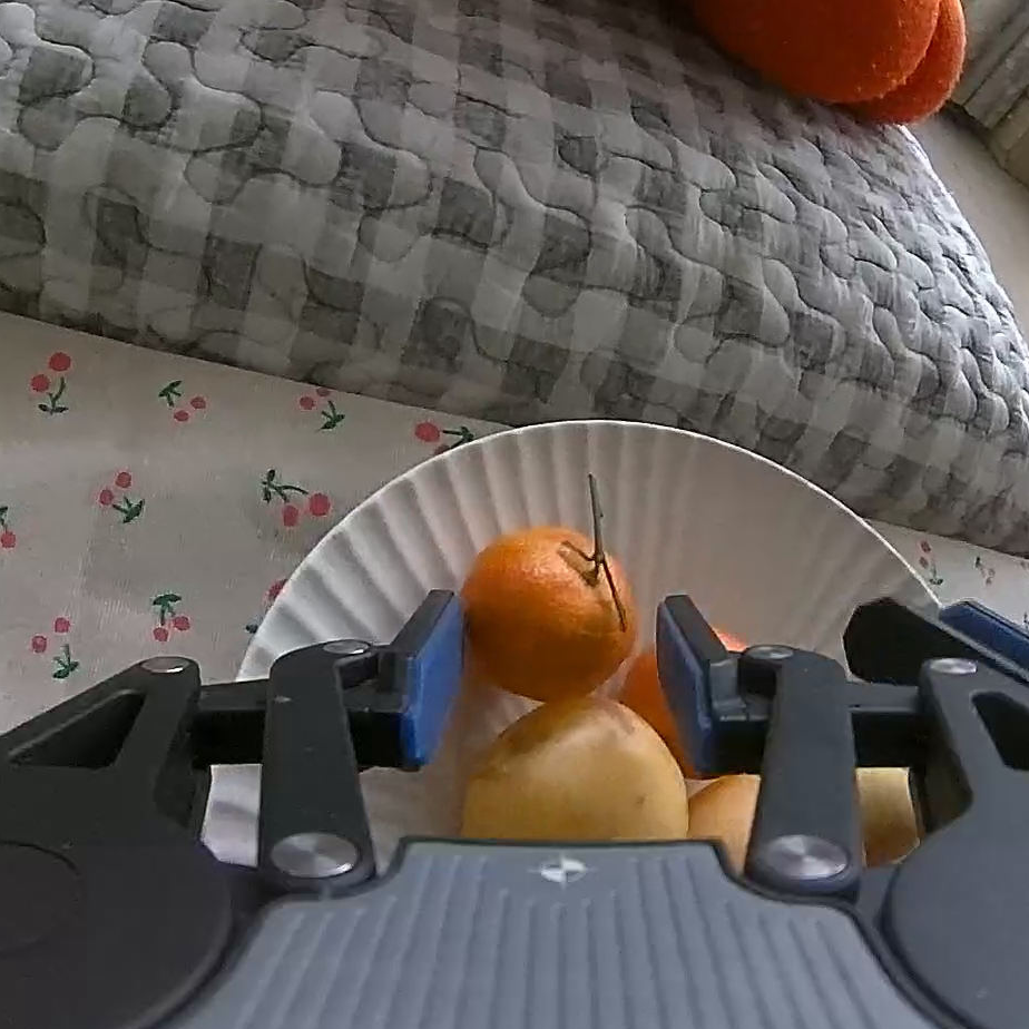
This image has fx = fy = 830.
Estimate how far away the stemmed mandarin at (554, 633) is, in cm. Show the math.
Physical size ≈ 3.3 cm
Endpoints: (523, 532), (573, 696)
Size in the image = √((573 - 523)² + (696 - 532)²) = 171 px
Depth = focal length × physical size / size in the image = 830 × 3.3 / 171 = 16.0 cm
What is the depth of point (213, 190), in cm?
19.6
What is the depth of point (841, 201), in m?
0.298
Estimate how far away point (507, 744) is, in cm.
16.0
